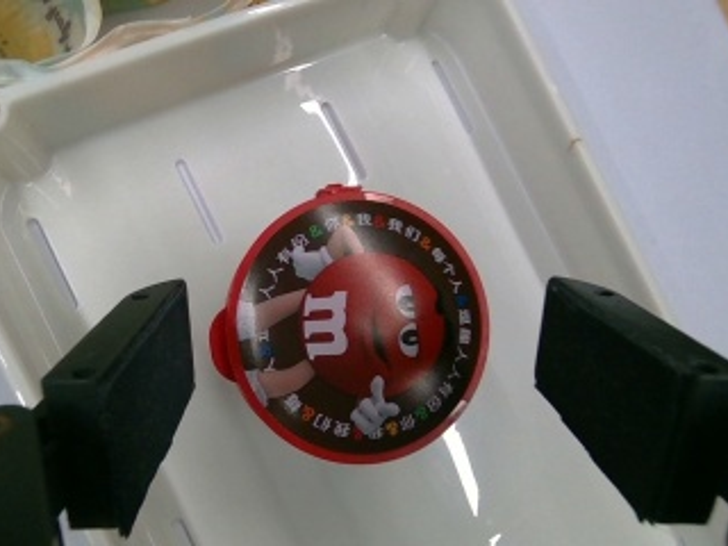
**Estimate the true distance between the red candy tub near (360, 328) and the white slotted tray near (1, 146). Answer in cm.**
That's roughly 12.4 cm.

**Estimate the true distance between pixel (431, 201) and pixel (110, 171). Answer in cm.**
That's roughly 12.7 cm.

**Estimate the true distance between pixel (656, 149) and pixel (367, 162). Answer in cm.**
That's roughly 15.2 cm.

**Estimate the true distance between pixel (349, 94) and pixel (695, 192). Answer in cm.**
That's roughly 18.2 cm.

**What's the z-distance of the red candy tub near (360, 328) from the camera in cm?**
The camera is 11.4 cm from the red candy tub near (360, 328).

